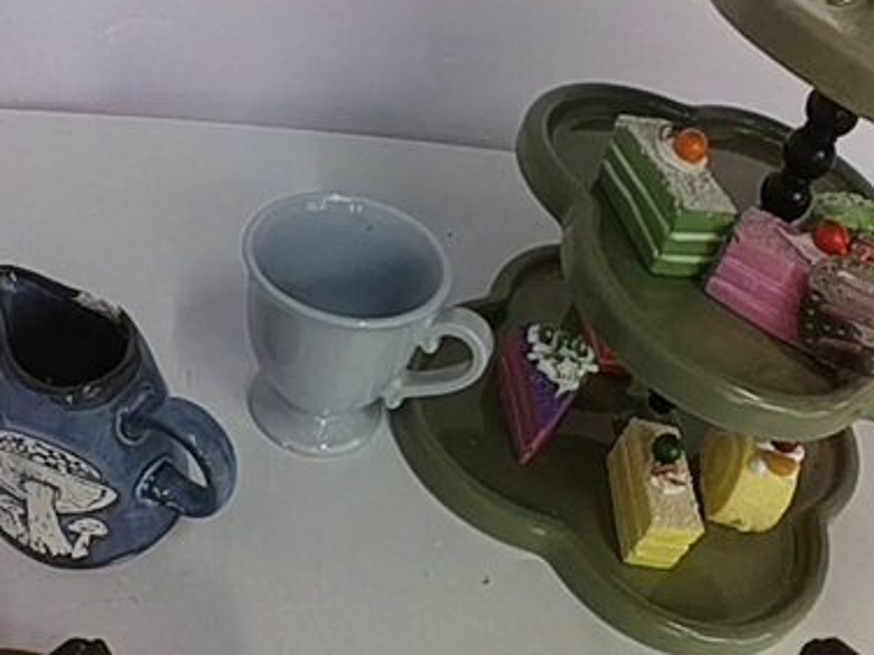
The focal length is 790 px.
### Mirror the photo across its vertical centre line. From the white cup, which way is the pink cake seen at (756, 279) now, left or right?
Left

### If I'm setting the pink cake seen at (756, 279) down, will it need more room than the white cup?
No

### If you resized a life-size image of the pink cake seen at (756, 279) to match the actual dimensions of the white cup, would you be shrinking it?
No

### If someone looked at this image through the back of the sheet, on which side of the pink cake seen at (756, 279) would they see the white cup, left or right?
Right

